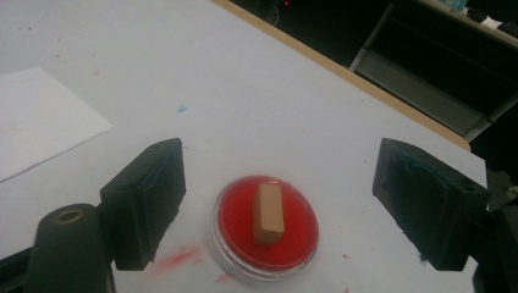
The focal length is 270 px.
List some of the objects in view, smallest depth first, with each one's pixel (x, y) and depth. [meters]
1. wooden block: [268, 219], 0.165 m
2. red round dish: [298, 244], 0.185 m
3. white paper sheet: [40, 120], 0.211 m

